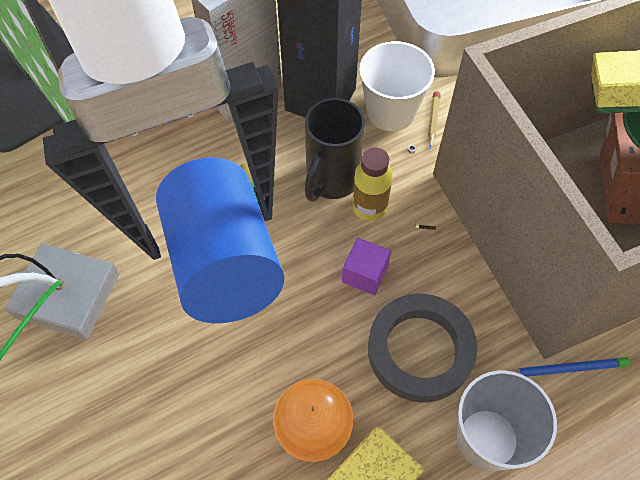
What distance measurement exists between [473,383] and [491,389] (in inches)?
1.64

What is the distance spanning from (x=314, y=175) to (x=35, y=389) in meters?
0.375

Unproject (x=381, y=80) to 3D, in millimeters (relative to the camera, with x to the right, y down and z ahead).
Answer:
(79, -206, 918)

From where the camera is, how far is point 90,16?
0.341 metres

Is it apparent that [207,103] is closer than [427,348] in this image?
Yes

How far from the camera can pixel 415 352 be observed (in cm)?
77.3

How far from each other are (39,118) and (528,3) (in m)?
0.689

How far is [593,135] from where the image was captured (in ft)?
2.972

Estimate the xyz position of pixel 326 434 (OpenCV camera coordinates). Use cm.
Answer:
(0.6, 18.2, 66.6)

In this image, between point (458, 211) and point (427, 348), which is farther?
point (458, 211)

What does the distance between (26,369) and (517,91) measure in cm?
60.9

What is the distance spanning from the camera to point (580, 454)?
137.4cm

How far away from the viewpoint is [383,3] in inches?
39.36

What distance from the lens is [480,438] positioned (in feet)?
2.381

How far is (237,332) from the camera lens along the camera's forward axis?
2.574 ft

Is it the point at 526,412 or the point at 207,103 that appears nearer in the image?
the point at 207,103

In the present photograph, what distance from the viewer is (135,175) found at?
0.882 metres
